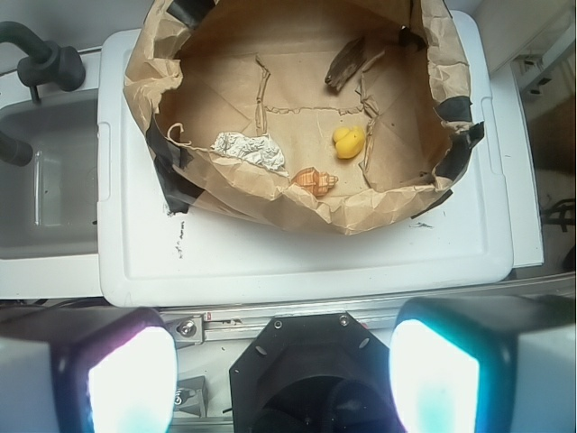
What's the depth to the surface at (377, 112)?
From the lens, the surface at (377, 112) is about 0.296 m away.
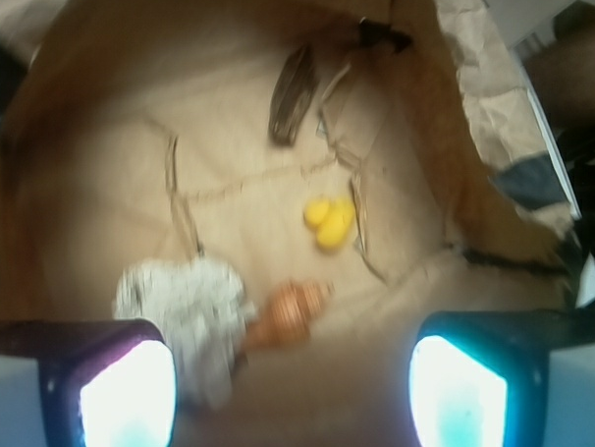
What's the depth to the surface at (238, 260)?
From the lens, the surface at (238, 260) is about 0.201 m away.
